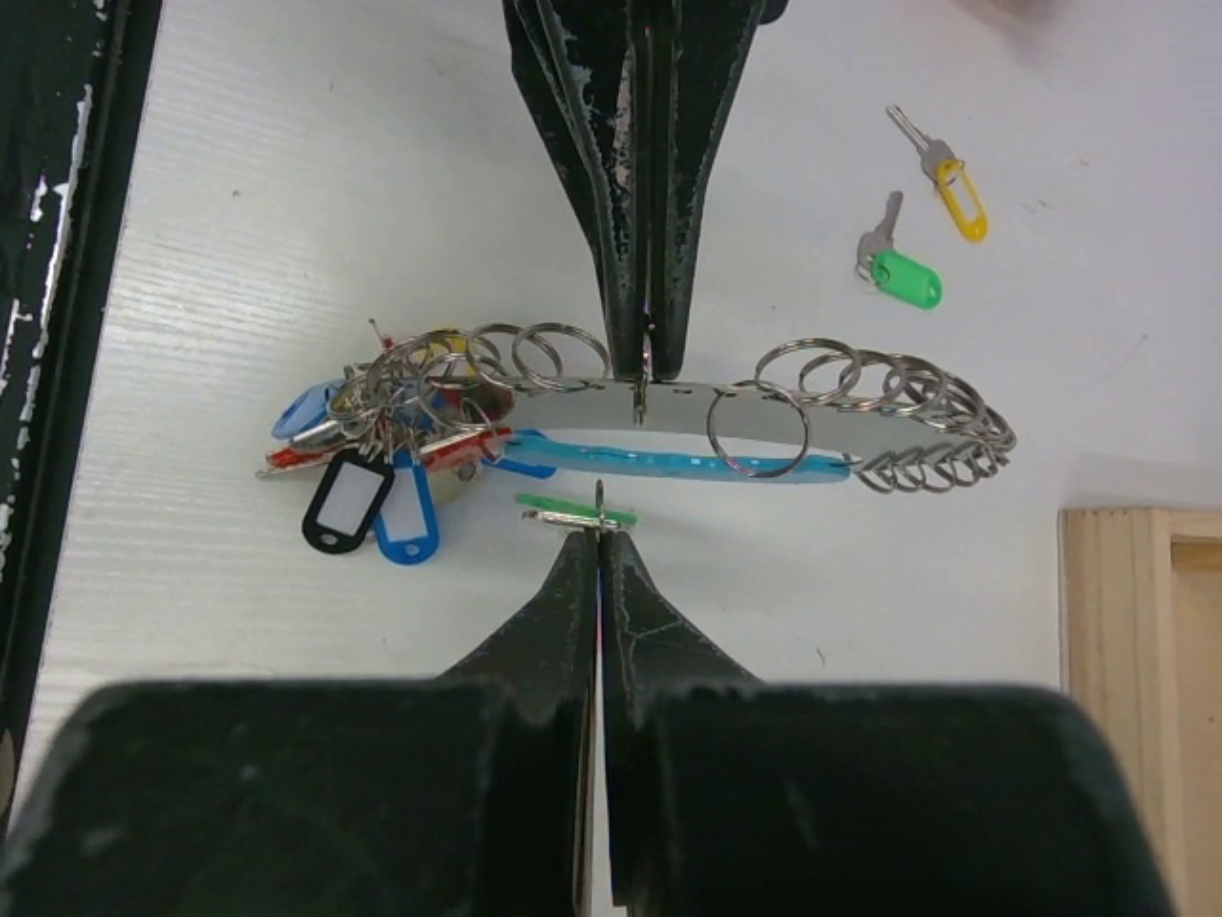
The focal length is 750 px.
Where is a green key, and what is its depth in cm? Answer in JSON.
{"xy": [905, 277], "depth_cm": 38.7}
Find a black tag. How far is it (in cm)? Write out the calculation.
Location: (354, 488)
Edge pixels: (318, 489), (372, 517)
Size in the image = sqrt((372 - 318)^2 + (517 - 489)^2) = 61 px
Actual size ≈ 2.1 cm
Distance = focal length * actual size / size in the image = 750 * 2.1 / 61 = 25.8 cm
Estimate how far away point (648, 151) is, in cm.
12.3
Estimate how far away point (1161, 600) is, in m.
0.370
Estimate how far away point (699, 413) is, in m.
0.162
